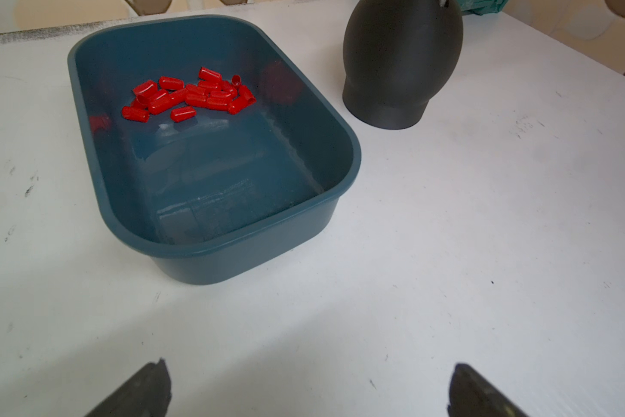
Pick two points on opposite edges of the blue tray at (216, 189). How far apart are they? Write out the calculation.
Physical size ~ 16.4 cm
Edge pixels: (90, 171), (339, 115)
Size in pixels = sqrt((339 - 90)**2 + (171 - 115)**2) = 255 px
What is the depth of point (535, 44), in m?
0.498
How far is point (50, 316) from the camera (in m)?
0.182
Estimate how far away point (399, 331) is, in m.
0.198
